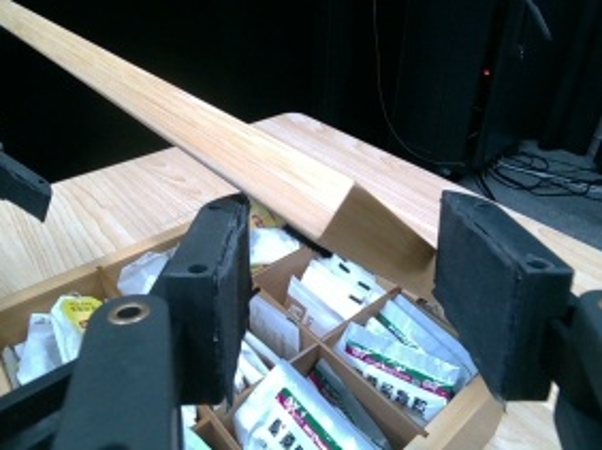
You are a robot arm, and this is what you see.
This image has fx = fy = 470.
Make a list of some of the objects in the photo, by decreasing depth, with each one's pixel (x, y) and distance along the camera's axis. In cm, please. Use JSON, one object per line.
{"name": "yellow packet", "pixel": [261, 216], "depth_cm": 37.7}
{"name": "white tea packet", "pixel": [267, 246], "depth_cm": 33.9}
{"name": "white tea packet", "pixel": [139, 276], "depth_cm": 31.0}
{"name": "white tea packet", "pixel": [306, 308], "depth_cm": 28.9}
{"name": "white tea packet", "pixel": [267, 323], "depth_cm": 28.0}
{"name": "yellow packet", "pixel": [77, 310], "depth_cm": 27.5}
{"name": "white tea packet", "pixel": [39, 357], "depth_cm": 26.0}
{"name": "white tea packet", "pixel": [323, 376], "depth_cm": 25.4}
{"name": "white tea packet", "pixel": [421, 382], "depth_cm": 23.5}
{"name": "white tea packet", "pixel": [282, 410], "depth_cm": 22.2}

